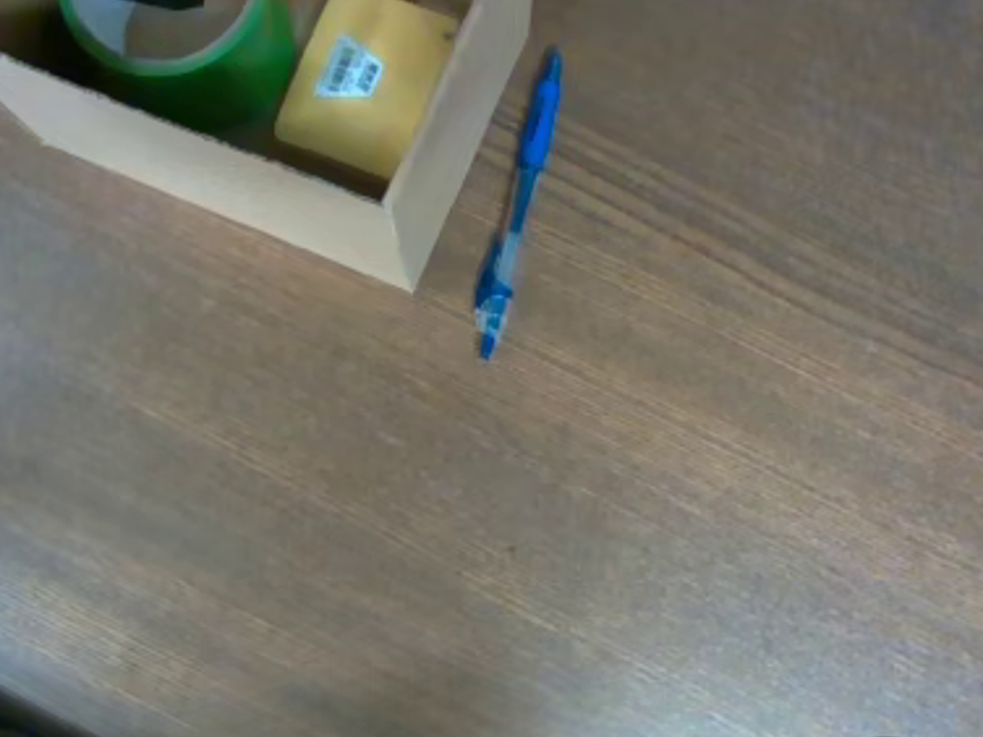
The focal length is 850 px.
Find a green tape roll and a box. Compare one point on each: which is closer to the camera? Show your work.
Green tape roll: at (213, 87), depth ~ 36.4 cm
Box: at (241, 176), depth ~ 31.7 cm
Comparison: 31.7 < 36.4
Closer to the camera: box
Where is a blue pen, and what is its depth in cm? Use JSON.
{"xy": [545, 103], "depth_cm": 38.4}
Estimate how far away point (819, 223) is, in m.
0.38
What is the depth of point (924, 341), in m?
0.38
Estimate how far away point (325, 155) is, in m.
0.38
